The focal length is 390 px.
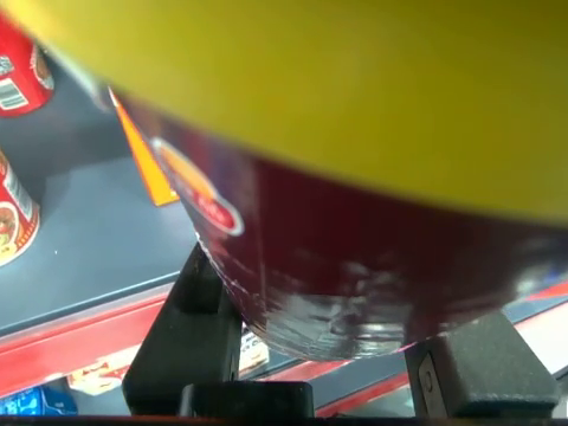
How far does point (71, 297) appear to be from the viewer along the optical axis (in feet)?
0.833

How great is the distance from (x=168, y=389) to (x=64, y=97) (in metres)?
0.377

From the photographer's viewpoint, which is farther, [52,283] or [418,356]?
[52,283]

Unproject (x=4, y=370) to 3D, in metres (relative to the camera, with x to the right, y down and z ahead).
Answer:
(-0.177, 0.100, 0.239)

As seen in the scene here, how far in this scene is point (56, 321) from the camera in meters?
0.243

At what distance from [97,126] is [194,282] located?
30.6cm

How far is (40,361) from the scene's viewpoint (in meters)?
0.245

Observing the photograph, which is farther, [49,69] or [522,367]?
[49,69]

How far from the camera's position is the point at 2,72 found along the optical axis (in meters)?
0.313

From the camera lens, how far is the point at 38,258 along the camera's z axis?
0.268m

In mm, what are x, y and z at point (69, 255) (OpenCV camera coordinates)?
(-152, 30, 271)

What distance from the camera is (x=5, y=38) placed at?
0.978ft

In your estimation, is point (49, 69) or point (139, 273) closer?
point (139, 273)

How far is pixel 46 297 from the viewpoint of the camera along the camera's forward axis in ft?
0.830

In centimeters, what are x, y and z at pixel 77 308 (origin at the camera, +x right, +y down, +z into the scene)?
(-13.6, 6.3, 25.1)

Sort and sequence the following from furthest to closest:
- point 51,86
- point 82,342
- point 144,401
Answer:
point 51,86 > point 82,342 > point 144,401

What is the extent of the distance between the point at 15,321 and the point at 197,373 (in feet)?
0.771

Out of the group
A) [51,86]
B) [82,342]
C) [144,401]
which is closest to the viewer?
[144,401]

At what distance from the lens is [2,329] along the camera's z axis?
9.47 inches

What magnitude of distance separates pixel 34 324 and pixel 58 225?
75 millimetres

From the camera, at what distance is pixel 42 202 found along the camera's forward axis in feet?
0.966

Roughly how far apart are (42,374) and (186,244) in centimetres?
12.6
